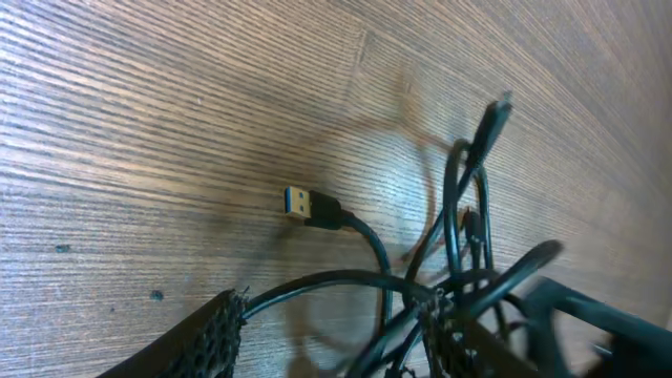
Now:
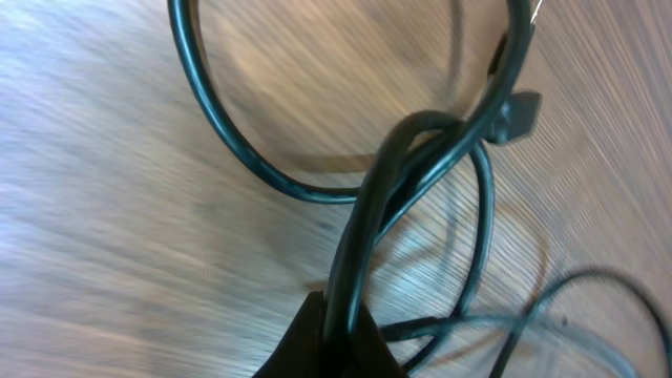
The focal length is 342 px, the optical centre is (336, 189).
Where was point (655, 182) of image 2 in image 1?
[490, 63]
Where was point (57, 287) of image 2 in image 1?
out of view
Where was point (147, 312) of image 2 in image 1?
out of view
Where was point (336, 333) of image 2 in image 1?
on the gripper
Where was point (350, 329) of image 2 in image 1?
on the gripper
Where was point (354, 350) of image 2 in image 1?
on the gripper
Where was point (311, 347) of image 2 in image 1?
on the gripper
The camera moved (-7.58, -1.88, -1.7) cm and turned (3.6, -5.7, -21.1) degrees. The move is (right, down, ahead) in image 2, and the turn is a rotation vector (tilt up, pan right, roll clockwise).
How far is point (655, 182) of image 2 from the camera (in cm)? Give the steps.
In image 1: (490, 63)
Lens distortion: small
Corrected for the turn = (490, 63) rotated by (-3.6, 5.7, 21.1) degrees = (563, 152)
Parallax in x = 563 - 655 = -92 px
Pixels from centre = 563 - 336 = 227 px
Depth = (focal length · move right - pixels from centre · move ahead) / parallax = (342 · (-7.58) - 227 · (-1.7)) / (-92) = (-2592.36 - (-385.9)) / (-92) = -2206.46 / (-92) = 24.0 cm
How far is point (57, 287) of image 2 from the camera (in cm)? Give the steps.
In image 1: out of view, so can't triangulate
Estimated depth ≈ 10.6 cm
